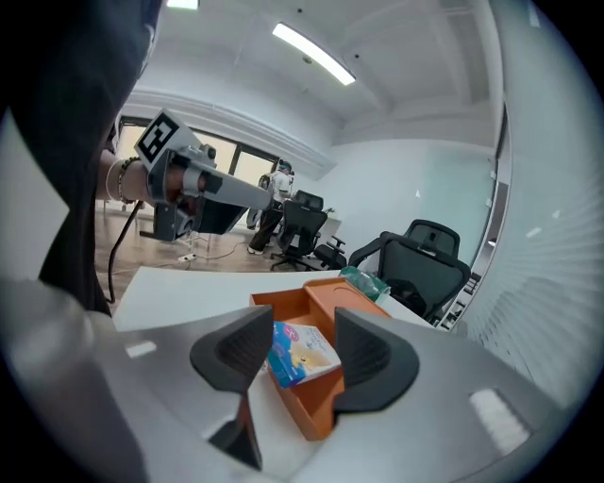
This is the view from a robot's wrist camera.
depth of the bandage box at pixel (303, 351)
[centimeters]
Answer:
About 16.9 cm.
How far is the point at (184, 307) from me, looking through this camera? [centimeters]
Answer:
About 22.2 cm.
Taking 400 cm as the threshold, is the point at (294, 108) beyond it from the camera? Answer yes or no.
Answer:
No.
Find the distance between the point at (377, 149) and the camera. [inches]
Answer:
About 85.6 in.
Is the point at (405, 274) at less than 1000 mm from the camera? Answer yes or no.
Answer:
Yes.
